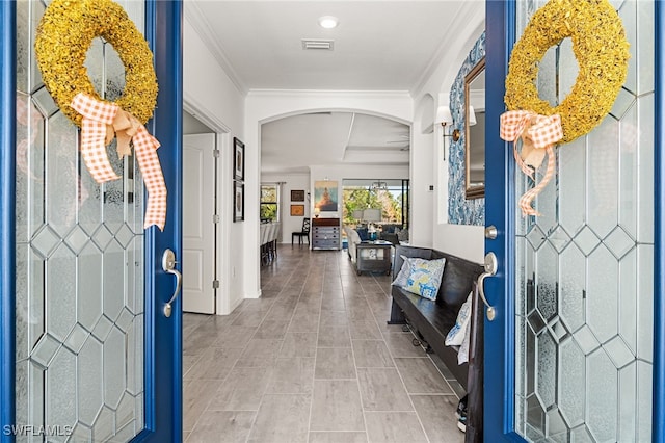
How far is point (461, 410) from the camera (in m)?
2.030
